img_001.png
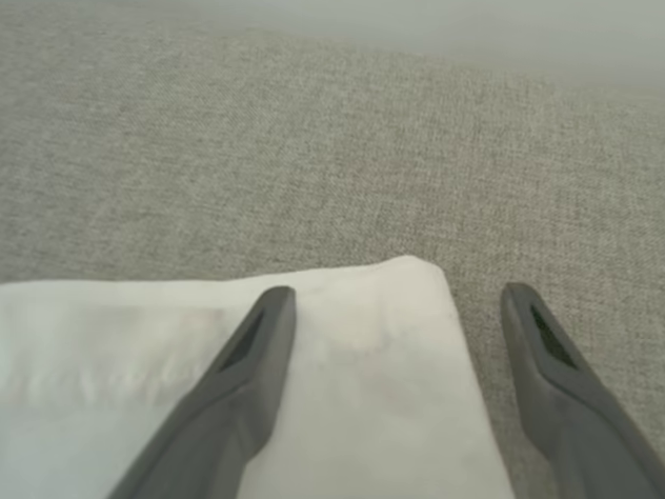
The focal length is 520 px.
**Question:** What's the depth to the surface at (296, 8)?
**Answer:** 338 mm, roughly.

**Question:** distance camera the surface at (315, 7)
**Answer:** Its depth is about 334 mm.

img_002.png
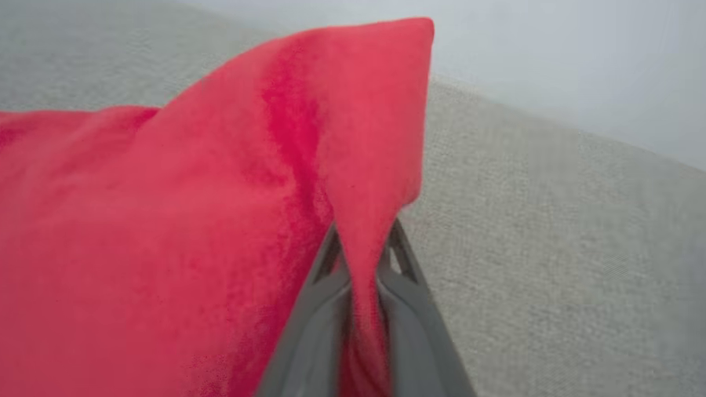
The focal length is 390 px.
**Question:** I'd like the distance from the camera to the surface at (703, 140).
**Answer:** That's 415 mm.

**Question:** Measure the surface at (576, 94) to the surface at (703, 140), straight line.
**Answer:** Just about 160 mm.

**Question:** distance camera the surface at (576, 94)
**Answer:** 427 mm, roughly.

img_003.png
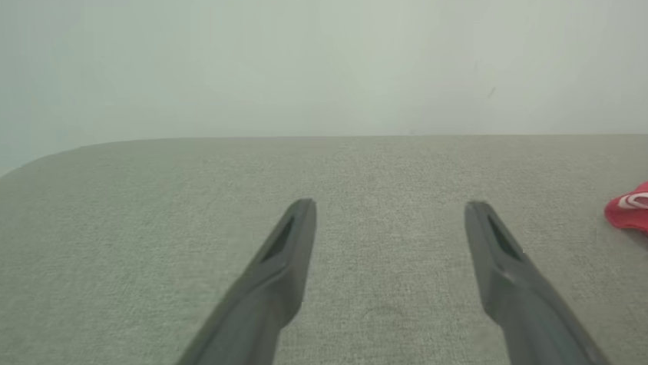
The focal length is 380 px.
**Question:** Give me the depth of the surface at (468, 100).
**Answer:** Roughly 577 mm.

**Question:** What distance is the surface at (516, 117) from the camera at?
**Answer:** It's 588 mm away.

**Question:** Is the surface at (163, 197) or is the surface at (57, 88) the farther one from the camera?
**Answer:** It would be the surface at (57, 88).

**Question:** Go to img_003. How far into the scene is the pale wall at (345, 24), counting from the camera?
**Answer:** Roughly 528 mm.

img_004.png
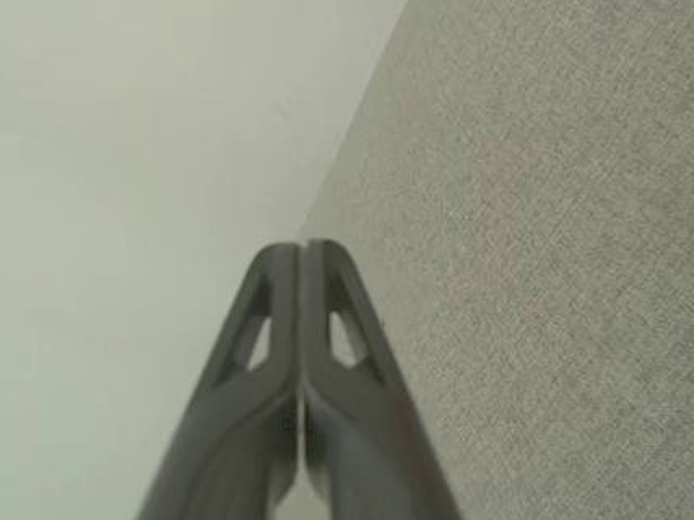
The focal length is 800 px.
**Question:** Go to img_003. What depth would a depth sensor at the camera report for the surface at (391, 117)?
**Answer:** 598 mm.

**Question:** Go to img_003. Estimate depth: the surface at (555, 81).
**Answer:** Around 552 mm.

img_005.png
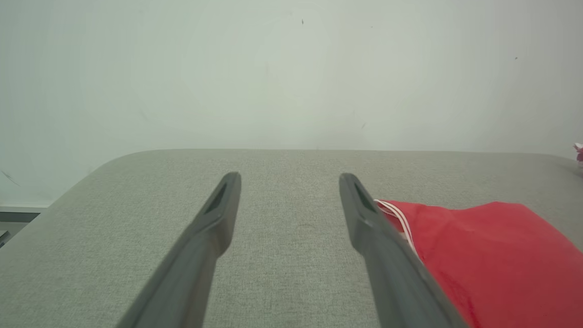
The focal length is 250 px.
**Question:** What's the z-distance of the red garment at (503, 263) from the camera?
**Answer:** 239 mm.

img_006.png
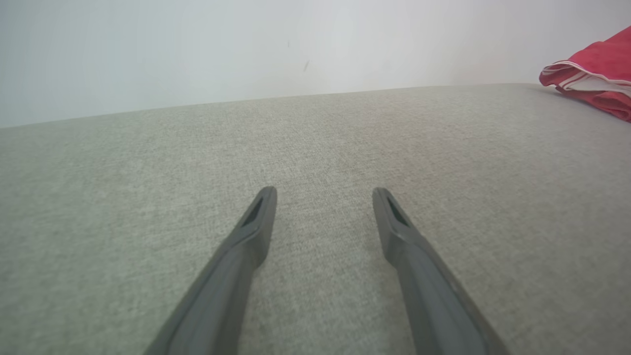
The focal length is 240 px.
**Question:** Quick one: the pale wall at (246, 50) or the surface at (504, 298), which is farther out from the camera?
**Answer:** The farther one is the pale wall at (246, 50).

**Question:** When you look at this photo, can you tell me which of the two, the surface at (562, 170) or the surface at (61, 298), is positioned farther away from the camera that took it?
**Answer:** Farther: the surface at (562, 170)

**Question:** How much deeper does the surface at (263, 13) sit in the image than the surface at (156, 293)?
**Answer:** Looks like 315 mm.

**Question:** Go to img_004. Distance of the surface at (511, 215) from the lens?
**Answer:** The camera is 289 mm from the surface at (511, 215).

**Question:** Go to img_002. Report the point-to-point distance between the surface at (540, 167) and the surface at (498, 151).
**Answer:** Around 29 mm, point to point.

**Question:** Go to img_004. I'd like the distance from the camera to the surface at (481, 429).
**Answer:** About 272 mm from the camera.

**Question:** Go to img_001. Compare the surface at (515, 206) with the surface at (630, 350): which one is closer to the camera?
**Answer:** The surface at (630, 350) is in front.

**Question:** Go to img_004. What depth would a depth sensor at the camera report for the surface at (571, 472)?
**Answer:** Somewhere near 232 mm.

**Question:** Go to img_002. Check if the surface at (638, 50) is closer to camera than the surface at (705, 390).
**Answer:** no

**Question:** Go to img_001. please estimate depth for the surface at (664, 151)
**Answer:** The surface at (664, 151) sits about 161 mm away.

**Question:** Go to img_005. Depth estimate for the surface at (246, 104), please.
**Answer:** Roughly 653 mm.

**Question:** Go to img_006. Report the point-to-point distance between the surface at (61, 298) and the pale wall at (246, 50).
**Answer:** That's roughly 423 mm.

